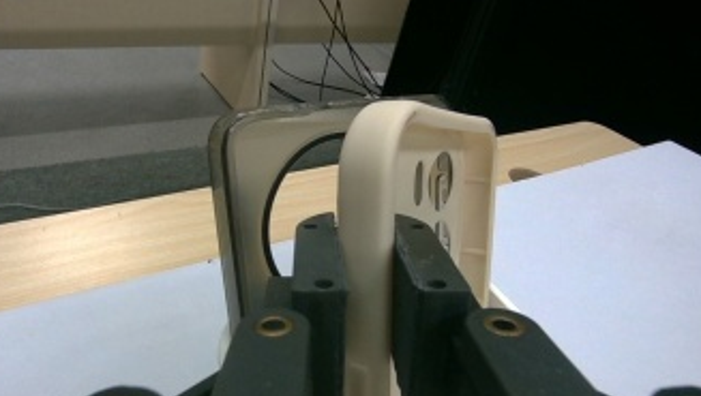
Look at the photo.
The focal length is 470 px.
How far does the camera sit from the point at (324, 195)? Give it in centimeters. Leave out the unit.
38.4
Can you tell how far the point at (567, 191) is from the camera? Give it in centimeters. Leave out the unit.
44.2
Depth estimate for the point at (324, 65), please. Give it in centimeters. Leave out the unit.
202.8
